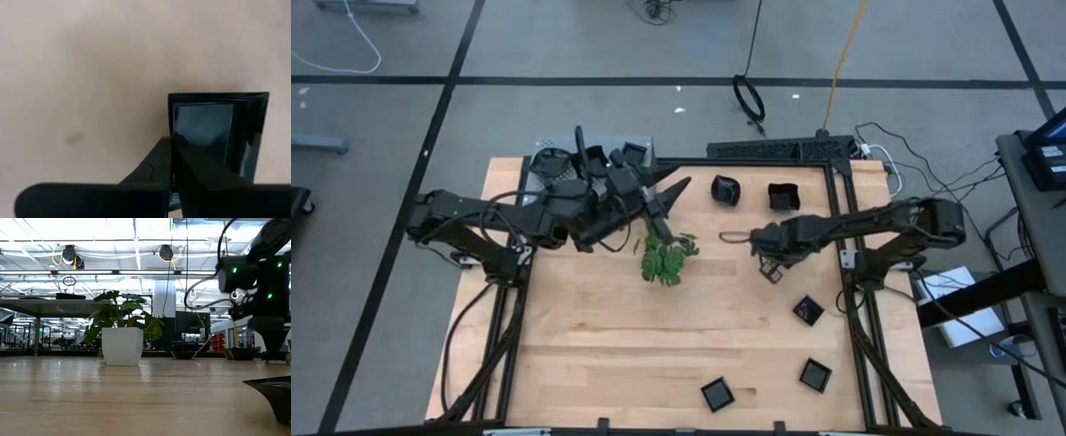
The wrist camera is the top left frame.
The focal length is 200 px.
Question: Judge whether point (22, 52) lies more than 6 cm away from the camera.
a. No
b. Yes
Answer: b

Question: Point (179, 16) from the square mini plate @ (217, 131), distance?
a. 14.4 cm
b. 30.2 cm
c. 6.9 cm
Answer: c

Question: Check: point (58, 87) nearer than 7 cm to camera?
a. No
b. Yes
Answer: a

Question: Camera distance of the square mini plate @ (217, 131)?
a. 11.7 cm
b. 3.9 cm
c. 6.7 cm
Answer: a

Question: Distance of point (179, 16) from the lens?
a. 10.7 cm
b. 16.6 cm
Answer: a

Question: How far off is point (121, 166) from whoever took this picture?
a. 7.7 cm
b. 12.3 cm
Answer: b

